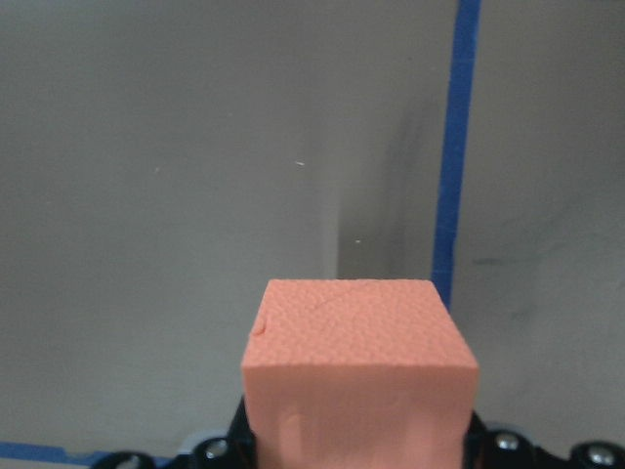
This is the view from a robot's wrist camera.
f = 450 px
Is pixel x=451, y=430 or pixel x=309, y=264 the nearer one?
Pixel x=451, y=430.
Where along the depth axis is pixel x=96, y=323, counting from the camera?
22.5 centimetres.
What's the camera depth reading for pixel x=91, y=415?
23.4 centimetres.
How much is the distance from pixel x=162, y=289 to pixel x=155, y=290?
0.3 centimetres.
please estimate depth for pixel x=215, y=282
21.7 centimetres.
